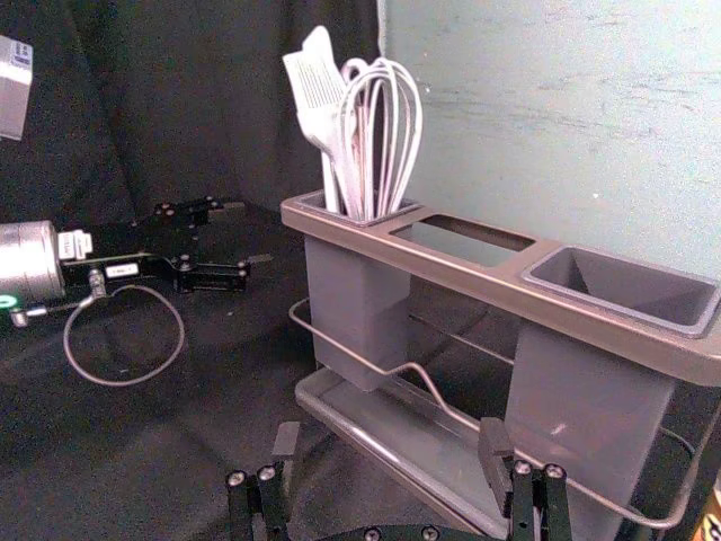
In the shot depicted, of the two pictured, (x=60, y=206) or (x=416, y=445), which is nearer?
(x=416, y=445)

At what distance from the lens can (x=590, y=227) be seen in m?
0.71

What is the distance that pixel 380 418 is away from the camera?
0.32 m

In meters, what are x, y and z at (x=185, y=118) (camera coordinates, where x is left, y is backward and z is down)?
(0.292, -0.739, -0.256)

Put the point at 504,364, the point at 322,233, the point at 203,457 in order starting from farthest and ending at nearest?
the point at 504,364
the point at 203,457
the point at 322,233

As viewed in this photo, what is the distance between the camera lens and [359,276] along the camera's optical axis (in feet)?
0.85

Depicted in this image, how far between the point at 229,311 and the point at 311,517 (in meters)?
0.26

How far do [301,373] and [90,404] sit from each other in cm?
16.9

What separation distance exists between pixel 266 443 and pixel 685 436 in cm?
30.0

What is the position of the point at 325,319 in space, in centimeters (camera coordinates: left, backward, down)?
(2.3, -30.1, 3.2)

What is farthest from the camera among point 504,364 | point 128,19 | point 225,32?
point 225,32

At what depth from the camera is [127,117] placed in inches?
27.24

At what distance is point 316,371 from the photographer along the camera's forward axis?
351mm

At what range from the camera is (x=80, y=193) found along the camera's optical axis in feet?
2.25

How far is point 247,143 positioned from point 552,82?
1.719ft

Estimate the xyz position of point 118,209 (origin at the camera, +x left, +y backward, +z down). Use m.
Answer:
(0.397, -0.727, -0.103)

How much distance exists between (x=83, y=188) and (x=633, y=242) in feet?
2.81

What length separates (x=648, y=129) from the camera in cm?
61.1

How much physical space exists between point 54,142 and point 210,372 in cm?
49.0

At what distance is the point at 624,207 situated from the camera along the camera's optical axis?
0.67 metres

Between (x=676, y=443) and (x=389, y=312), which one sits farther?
(x=676, y=443)

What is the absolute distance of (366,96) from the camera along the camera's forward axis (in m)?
0.26
